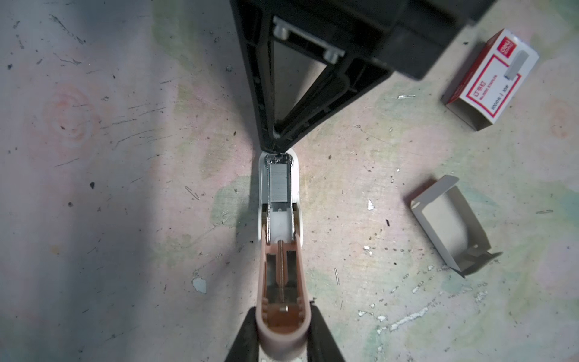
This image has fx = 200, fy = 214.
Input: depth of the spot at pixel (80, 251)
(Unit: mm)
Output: Its depth is about 148 mm.
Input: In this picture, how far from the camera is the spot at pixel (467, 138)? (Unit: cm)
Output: Looks like 15.0 cm.
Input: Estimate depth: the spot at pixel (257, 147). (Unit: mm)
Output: It's about 146 mm away.
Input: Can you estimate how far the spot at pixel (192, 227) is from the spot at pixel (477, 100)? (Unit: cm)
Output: They're about 21.1 cm apart.
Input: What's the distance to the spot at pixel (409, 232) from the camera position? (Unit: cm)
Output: It's about 15.3 cm away.
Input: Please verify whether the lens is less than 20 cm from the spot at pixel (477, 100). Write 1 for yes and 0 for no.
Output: 1
